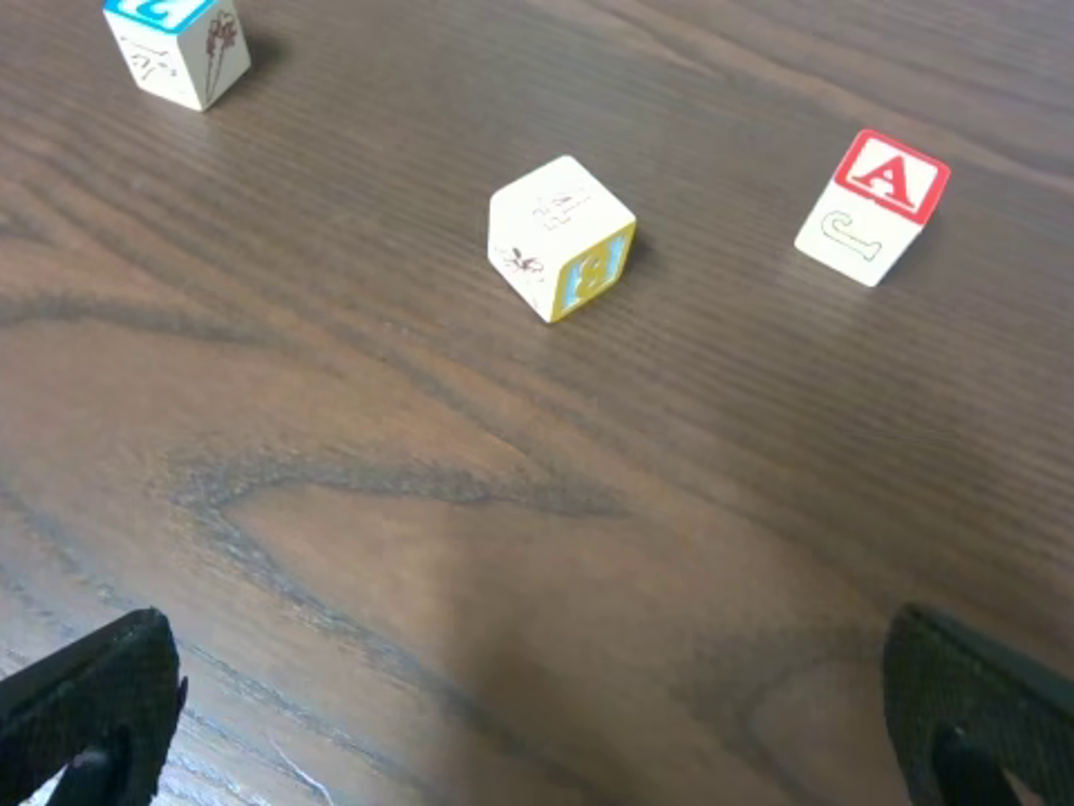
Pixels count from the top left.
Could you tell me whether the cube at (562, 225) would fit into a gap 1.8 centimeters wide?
no
